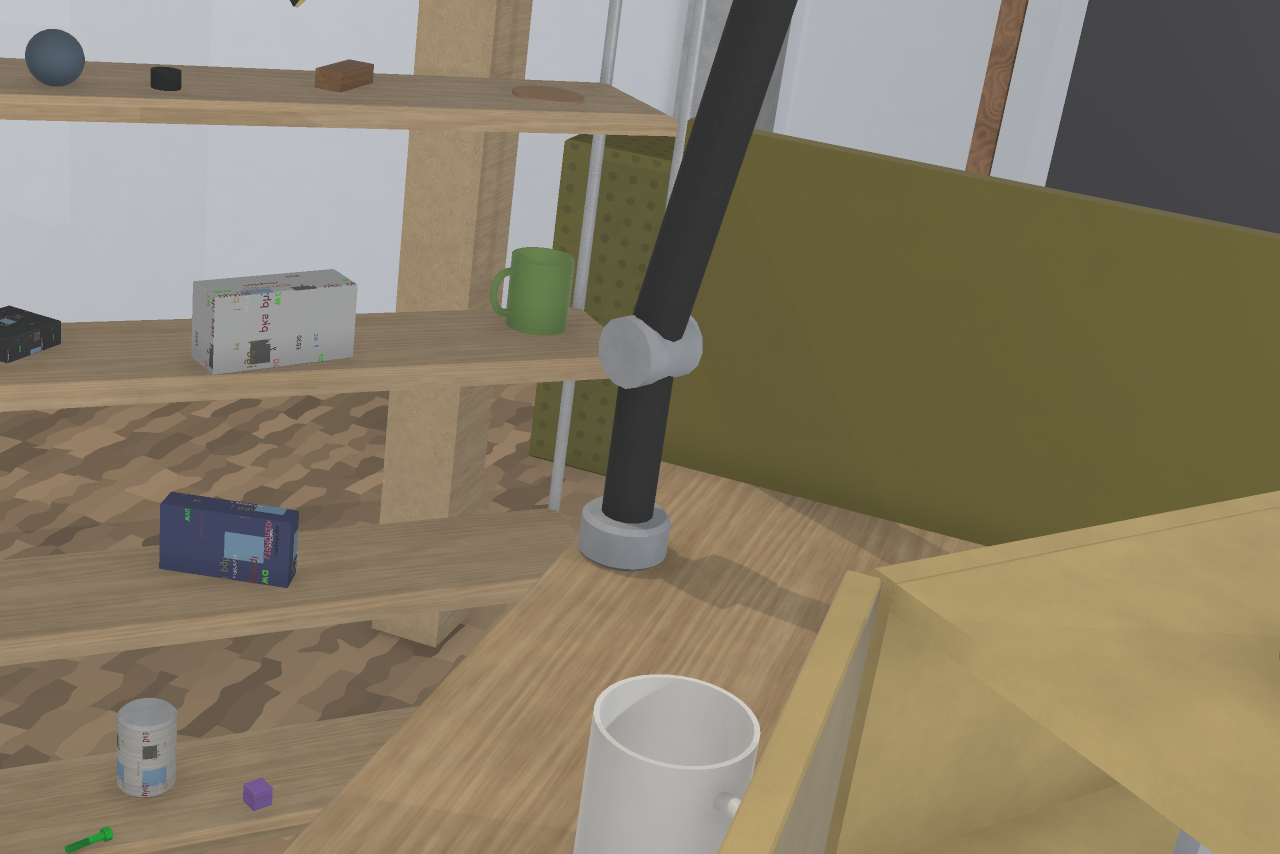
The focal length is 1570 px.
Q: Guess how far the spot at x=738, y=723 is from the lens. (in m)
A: 0.82 m
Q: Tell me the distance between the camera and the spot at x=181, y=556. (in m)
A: 1.96 m
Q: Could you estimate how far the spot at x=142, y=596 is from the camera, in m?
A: 1.90 m
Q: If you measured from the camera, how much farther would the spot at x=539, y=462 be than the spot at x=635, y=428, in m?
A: 2.07 m
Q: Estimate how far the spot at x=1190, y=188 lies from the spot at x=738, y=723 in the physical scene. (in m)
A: 1.99 m
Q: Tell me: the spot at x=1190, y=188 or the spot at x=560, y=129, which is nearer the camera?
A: the spot at x=560, y=129
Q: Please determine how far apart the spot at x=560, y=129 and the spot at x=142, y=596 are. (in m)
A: 0.76 m
